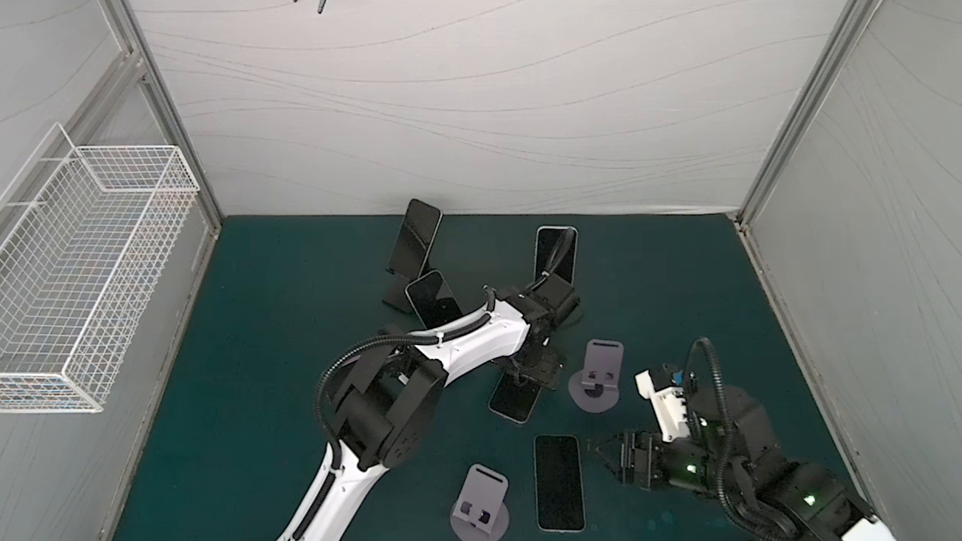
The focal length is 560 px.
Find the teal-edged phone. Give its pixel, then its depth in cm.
(556, 512), 82.7 cm
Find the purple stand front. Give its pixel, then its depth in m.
(480, 517), 0.783 m
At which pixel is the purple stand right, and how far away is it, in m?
(596, 388), 0.918 m
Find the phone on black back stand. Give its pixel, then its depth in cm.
(414, 230), 138.7 cm
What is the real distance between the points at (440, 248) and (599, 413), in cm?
40.1
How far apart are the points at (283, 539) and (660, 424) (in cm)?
46.7
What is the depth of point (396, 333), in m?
0.61
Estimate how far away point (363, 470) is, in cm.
59.3
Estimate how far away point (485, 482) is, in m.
0.79
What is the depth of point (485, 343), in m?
0.66
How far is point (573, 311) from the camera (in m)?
0.85
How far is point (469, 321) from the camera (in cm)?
66.8
